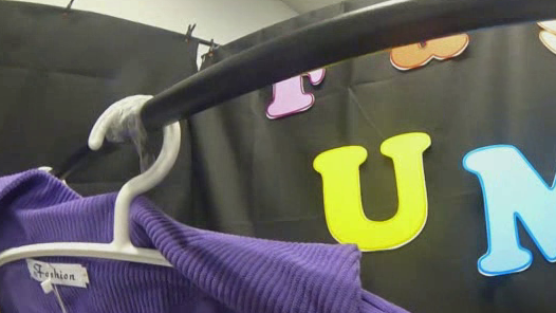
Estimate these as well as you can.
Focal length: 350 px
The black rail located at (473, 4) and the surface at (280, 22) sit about 1209mm from each other.
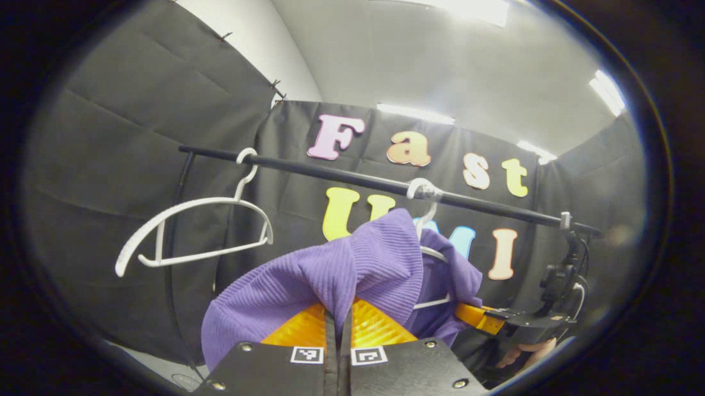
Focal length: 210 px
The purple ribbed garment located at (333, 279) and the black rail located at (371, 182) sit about 182mm from each other.
